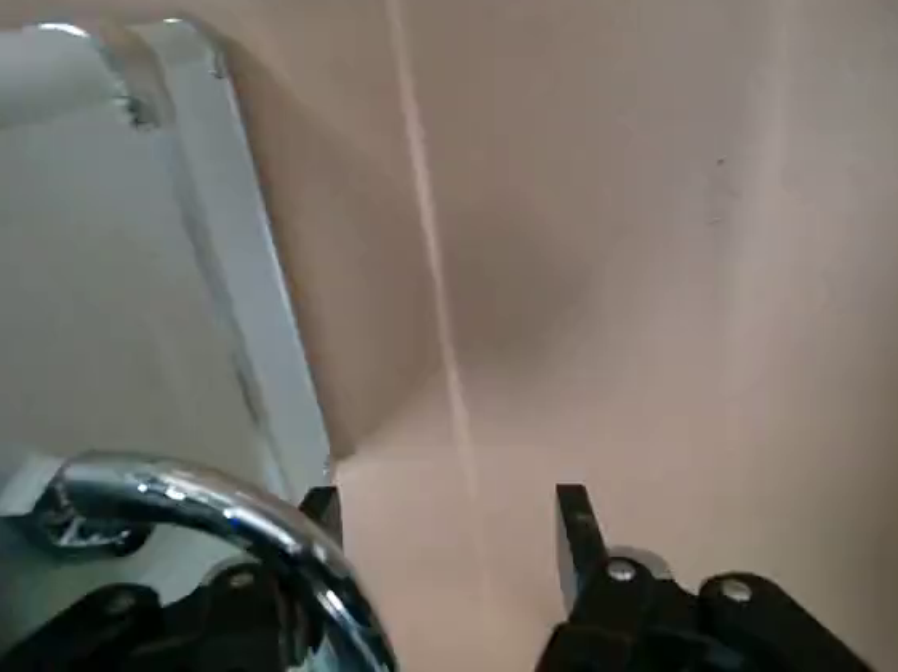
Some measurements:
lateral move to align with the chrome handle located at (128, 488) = 5 centimeters left
